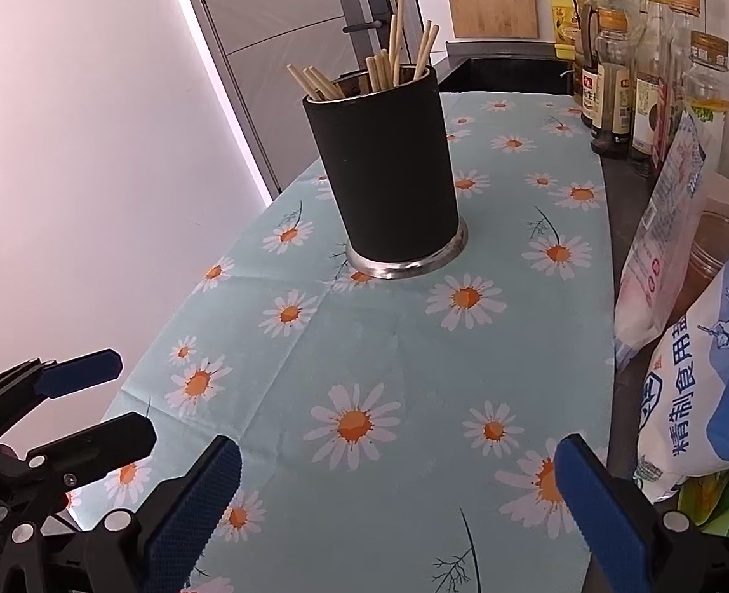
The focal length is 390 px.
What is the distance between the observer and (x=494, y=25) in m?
0.905

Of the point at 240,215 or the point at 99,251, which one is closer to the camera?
the point at 99,251

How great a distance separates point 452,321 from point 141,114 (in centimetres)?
154.2

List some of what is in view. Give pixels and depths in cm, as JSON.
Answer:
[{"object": "black cylindrical utensil holder", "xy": [390, 164], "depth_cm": 27.9}, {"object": "daisy-print cloth", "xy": [399, 369], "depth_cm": 27.4}]

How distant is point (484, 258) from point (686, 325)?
0.193 meters

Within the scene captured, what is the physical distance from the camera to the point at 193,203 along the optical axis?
1.576m

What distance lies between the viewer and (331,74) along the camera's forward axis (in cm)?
130.4

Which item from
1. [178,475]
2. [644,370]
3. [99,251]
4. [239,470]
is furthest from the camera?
[99,251]

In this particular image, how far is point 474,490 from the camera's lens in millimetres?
197

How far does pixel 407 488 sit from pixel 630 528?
171 millimetres

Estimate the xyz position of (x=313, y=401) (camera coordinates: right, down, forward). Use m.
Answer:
(-0.038, 0.075, 0.274)

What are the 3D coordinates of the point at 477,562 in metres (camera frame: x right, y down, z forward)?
(0.059, 0.141, 0.166)

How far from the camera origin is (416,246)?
1.086ft

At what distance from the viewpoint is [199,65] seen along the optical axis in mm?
1390

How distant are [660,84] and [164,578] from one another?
47.1 cm

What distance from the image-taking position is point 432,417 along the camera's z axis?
0.786 feet

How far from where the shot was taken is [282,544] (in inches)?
7.92

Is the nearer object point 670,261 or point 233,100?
point 670,261
